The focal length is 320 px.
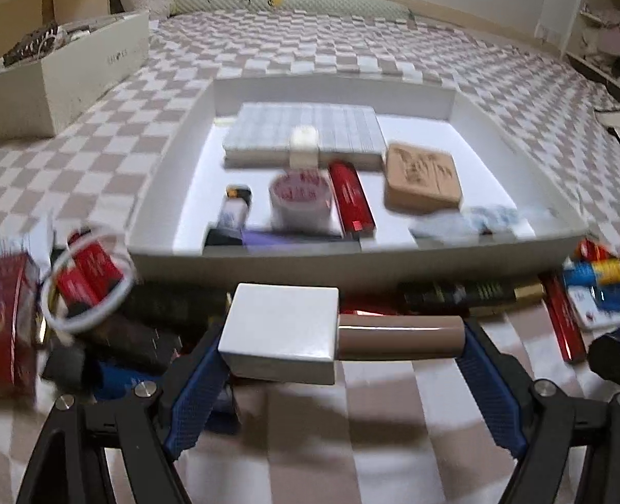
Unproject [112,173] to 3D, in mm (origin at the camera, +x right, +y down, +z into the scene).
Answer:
(-197, -73, 260)

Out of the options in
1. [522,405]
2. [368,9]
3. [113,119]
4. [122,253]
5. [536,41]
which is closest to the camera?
[522,405]

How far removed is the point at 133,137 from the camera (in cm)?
30.9

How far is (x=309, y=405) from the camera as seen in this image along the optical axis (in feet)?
0.473

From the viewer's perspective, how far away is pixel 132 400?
0.070m

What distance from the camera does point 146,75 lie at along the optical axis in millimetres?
448

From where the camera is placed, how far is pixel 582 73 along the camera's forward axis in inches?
36.29

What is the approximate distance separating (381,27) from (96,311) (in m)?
1.044

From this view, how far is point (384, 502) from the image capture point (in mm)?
107

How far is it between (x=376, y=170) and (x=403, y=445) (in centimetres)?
22.3

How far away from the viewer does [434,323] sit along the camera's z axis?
0.102 metres

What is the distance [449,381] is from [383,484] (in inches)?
2.64

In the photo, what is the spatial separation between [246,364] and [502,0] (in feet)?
5.287

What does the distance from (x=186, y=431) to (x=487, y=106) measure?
58.3 cm

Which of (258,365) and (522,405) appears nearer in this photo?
(522,405)

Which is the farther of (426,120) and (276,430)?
(426,120)

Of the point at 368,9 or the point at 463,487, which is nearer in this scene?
the point at 463,487

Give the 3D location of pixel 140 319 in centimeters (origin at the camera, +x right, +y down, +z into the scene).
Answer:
(-9.3, 3.7, 15.2)

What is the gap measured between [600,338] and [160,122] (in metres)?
0.446

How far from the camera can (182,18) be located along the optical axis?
0.782 meters

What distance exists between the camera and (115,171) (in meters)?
0.263

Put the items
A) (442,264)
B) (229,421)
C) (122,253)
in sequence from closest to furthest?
(229,421), (442,264), (122,253)

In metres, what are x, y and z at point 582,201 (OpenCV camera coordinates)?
(0.333, -0.059, 0.278)
